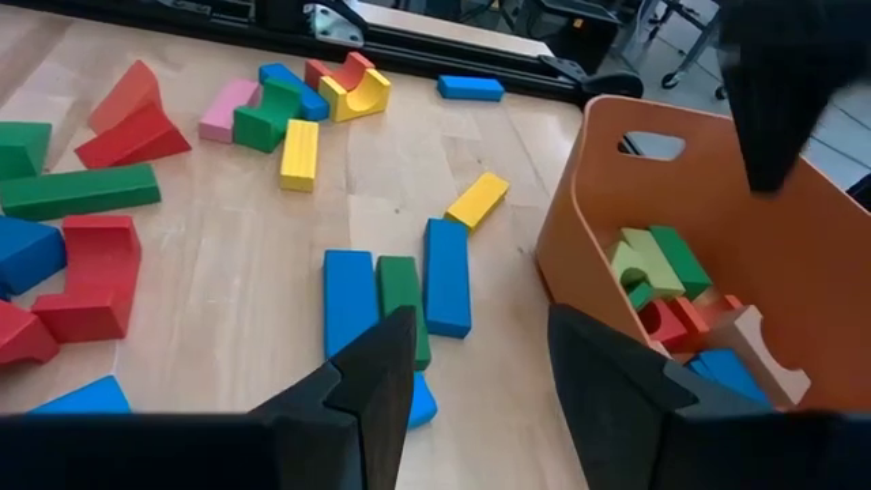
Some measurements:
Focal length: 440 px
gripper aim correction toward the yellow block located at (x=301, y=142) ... Left by 0.116 metres, up by 0.013 metres.
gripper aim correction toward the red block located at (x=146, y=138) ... Left by 0.209 metres, up by 0.021 metres.
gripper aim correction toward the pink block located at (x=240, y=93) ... Left by 0.173 metres, up by 0.048 metres.
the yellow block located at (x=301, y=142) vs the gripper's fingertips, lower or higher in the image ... Higher.
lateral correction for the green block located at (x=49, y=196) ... Left.
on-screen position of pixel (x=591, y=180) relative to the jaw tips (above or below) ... Above.
